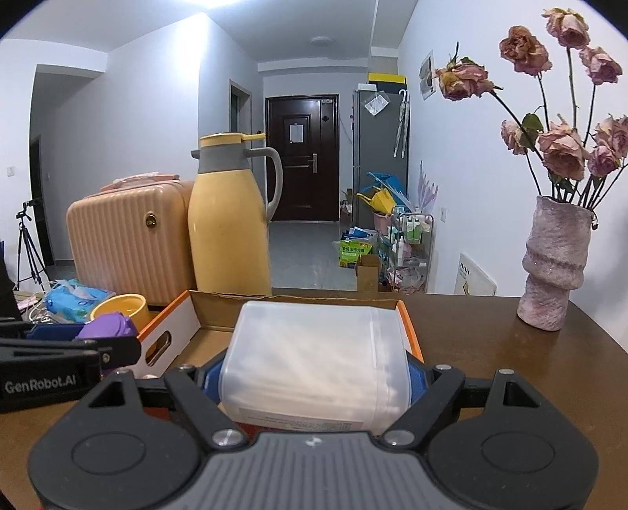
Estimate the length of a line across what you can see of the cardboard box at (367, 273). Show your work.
Actual size ≈ 18.3 cm
Edges: (355, 273), (380, 273)
Size in pixels = 380 − 355 = 25 px
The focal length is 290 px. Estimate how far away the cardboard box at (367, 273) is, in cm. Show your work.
Depth = focal length × actual size ÷ size in pixels = 290 × 18.3 ÷ 25 = 212.3 cm
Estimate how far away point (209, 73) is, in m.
2.263
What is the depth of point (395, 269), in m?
2.080
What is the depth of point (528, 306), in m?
0.448
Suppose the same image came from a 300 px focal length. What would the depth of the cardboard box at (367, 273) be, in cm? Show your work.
Depth = focal length × actual size ÷ size in pixels = 300 × 18.3 ÷ 25 = 219.6 cm
